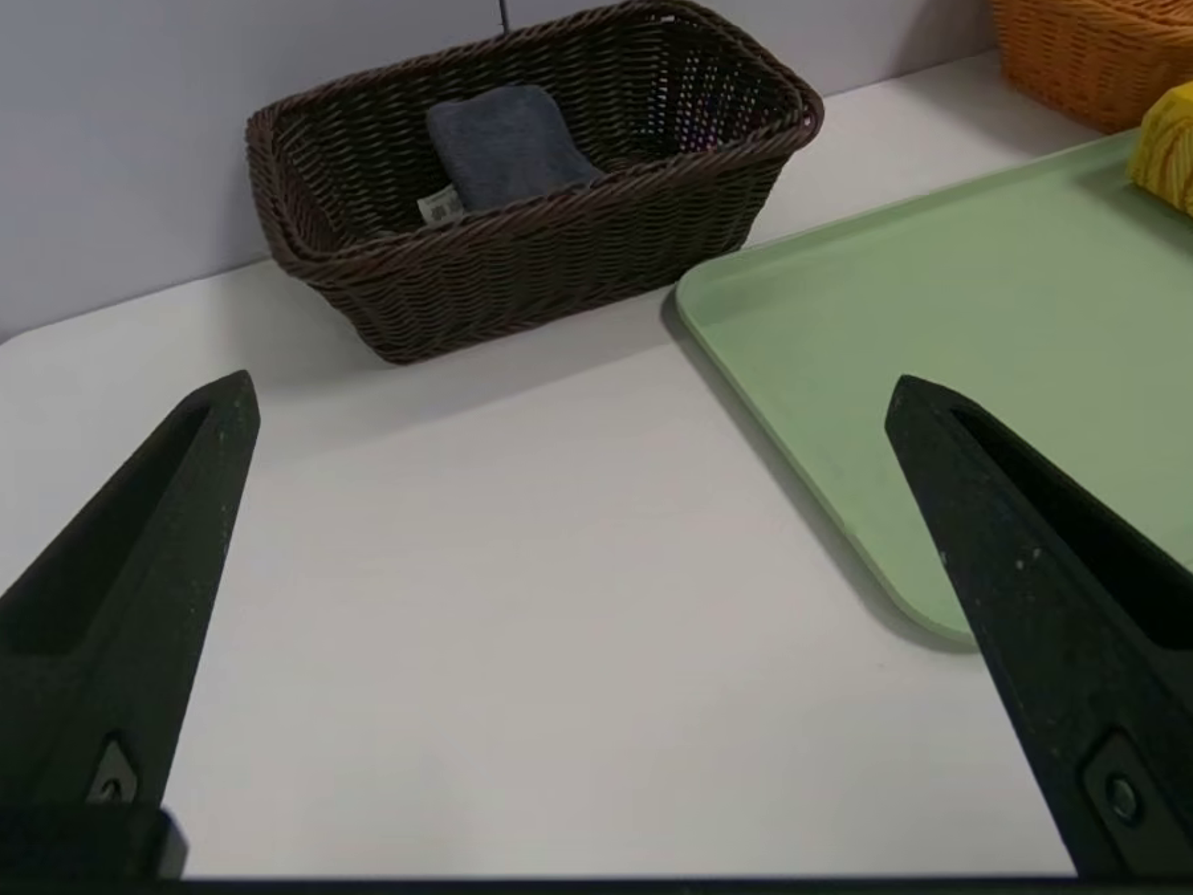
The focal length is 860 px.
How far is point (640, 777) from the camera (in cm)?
31.6
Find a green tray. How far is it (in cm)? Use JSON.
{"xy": [1026, 287], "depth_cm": 45.7}
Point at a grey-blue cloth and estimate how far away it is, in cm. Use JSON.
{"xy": [508, 150], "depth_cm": 51.5}
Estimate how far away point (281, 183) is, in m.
0.482
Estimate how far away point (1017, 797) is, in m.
0.290
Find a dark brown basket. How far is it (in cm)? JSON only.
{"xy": [691, 114], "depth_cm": 55.5}
